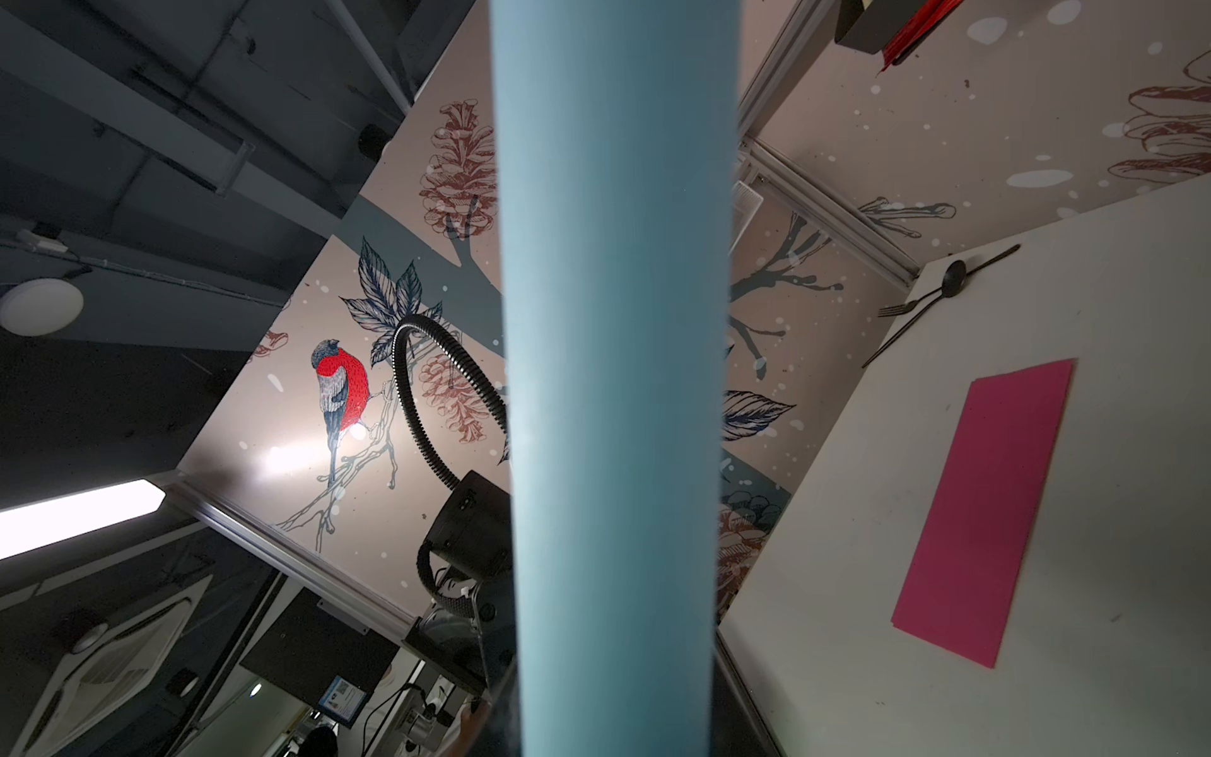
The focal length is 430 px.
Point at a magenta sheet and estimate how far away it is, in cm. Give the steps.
Location: (956, 595)
Edge pixels: (941, 647), (1022, 370)
Span in the image = sqrt((1022 - 941)^2 + (647 - 370)^2) = 289 px
Actual span ≈ 29.6 cm
Depth = focal length * actual span / span in the image = 430 * 29.6 / 289 = 44.0 cm
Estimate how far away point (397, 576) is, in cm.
77.1
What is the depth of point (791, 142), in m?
0.76
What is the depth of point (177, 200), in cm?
232.4
